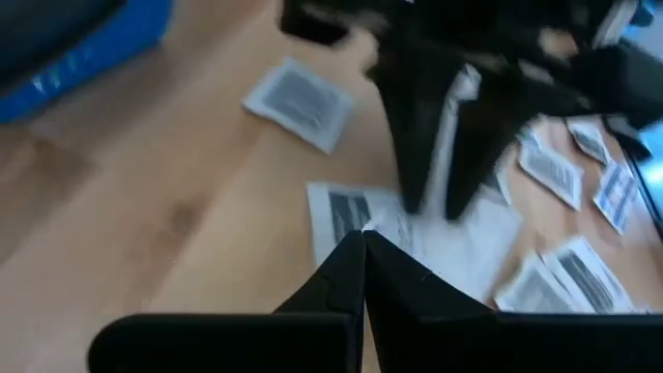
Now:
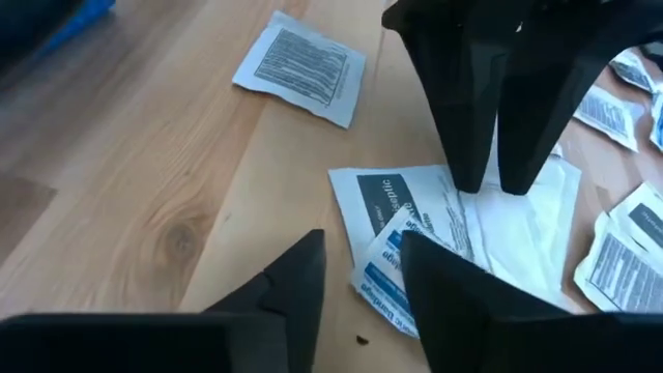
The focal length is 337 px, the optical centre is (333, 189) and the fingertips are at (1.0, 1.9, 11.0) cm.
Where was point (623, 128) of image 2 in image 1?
[570, 189]
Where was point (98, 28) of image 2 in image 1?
[147, 52]
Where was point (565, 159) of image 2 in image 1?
[512, 206]
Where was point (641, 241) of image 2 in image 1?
[561, 281]
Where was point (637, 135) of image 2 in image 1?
[583, 196]
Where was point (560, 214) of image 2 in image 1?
[496, 249]
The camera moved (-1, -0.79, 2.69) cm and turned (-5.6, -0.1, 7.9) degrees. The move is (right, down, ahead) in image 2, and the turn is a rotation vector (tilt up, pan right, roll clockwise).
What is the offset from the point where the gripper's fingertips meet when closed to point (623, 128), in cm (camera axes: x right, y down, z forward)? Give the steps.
In image 1: (570, 189)
Lens distortion: small
Corrected for the turn = (570, 189) rotated by (5.6, 0.1, -7.9) degrees = (569, 123)
Shift in x = 569 - 623 = -54 px
Pixels from centre = 569 - 333 = 236 px
Depth = (focal length * move right - pixels from centre * move ahead) / shift = (337 * (-1) - 236 * 2.69) / (-54) = (-337 - 634.84) / (-54) = -971.84 / (-54) = 18.0 cm
Right of the camera ~ 15.7 cm
Down from the camera ~ -3.3 cm
Offset = (right, down, depth) - fingertips = (15.7, -3.3, 18.0) - (1.0, 1.9, 11.0) = (14.7, -5.2, 7.0) cm
Between the fingers? no
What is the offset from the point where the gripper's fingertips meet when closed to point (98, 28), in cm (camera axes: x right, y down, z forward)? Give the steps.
In image 1: (147, 52)
Lens distortion: small
Corrected for the turn = (147, 52) rotated by (5.6, 0.1, -7.9) degrees = (120, 41)
Shift in x = 120 - 98 = 22 px
Pixels from centre = 120 - 333 = -213 px
Depth = (focal length * move right - pixels from centre * move ahead) / shift = (337 * (-1) - (-213) * 2.69) / 22 = (-337 - (-572.97)) / 22 = 235.97 / 22 = 10.7 cm
Right of the camera ~ -7.6 cm
Down from the camera ~ -5.2 cm
Offset = (right, down, depth) - fingertips = (-7.6, -5.2, 10.7) - (1.0, 1.9, 11.0) = (-8.6, -7.1, -0.3) cm
Between the fingers? no
